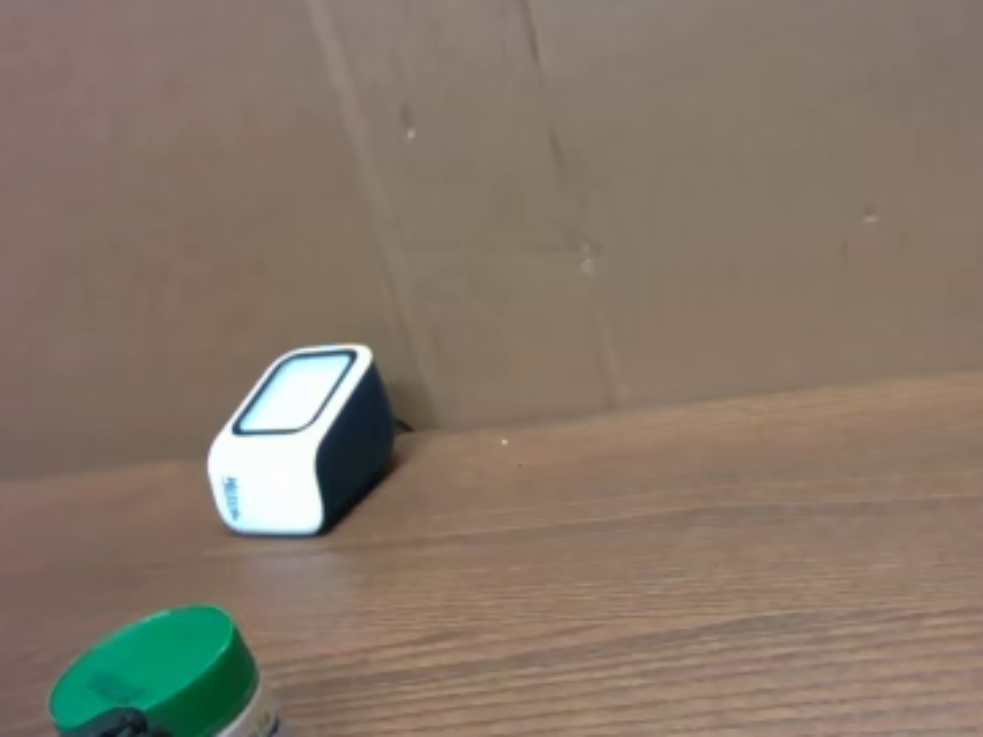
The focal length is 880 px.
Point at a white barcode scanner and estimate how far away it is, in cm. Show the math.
Position in the image: (298, 457)
Opposite edges: (214, 440), (392, 440)
Span in pixels = 392 − 214 = 178 px
Actual span ≈ 11.6 cm
Depth = focal length × actual span / span in pixels = 880 × 11.6 / 178 = 57.3 cm
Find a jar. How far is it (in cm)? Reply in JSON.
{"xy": [174, 668], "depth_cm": 31.3}
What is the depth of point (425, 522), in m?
0.558
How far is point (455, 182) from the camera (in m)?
0.610
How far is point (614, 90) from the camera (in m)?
0.563
